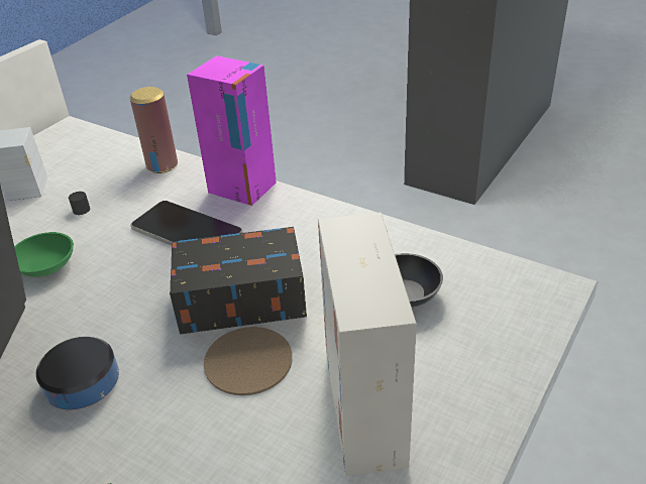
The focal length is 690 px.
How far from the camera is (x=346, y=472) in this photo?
67.3 centimetres

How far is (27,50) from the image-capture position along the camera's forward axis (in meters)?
1.223

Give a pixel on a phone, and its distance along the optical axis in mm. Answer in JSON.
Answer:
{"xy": [180, 224], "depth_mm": 1010}

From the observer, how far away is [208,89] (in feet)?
3.146

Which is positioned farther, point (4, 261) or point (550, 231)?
point (550, 231)

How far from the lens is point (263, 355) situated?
804mm

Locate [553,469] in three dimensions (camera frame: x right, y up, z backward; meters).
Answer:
(0.522, -0.515, -1.555)

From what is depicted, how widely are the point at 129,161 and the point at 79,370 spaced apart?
506 mm

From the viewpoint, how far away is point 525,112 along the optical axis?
2585 millimetres

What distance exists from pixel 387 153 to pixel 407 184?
239mm

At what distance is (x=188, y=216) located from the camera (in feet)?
3.365

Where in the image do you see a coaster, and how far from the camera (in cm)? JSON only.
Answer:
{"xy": [247, 361], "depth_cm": 79.8}

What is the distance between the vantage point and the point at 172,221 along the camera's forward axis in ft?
3.338

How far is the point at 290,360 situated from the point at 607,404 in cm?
118.6

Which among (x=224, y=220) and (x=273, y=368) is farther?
(x=224, y=220)

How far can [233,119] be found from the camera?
3.176 ft

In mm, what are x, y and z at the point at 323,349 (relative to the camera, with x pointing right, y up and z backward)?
(1, -127, -812)

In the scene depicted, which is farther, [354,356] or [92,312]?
[92,312]

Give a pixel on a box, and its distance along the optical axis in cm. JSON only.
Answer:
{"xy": [367, 342], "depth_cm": 56.4}

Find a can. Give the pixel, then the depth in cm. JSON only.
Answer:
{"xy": [78, 372], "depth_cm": 75.5}

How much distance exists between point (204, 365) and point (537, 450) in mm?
1077
